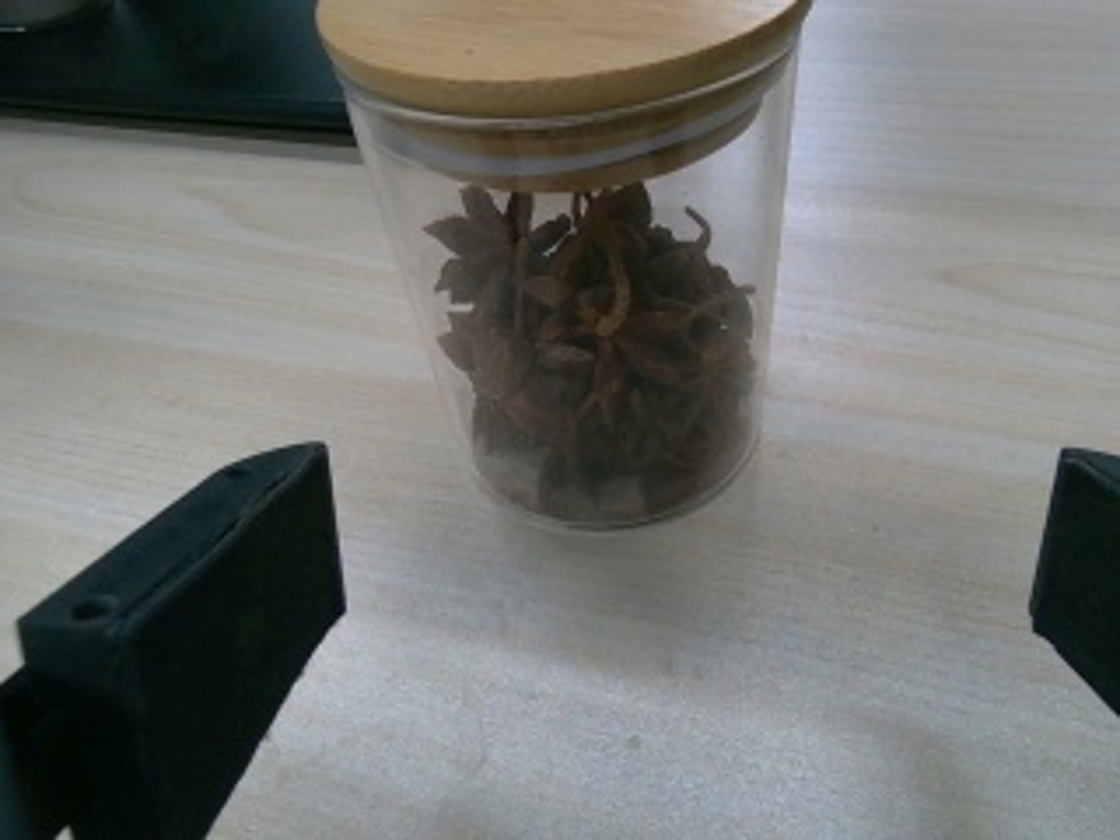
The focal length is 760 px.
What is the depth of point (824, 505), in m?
0.145
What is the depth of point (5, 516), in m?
0.158
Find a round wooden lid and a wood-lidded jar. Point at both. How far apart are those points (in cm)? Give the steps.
Round wooden lid: pixel (449, 57), depth ≈ 8.7 cm
Wood-lidded jar: pixel (572, 124), depth ≈ 8.6 cm
Gap across the image ≈ 1.7 cm
Depth gap = 8.7 - 8.6 = 0.1 cm
Straight-line distance = √(gap across the image² + depth gap²) = √(1.7² + 0.1²) = 1.7 cm
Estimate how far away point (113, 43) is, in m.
0.322
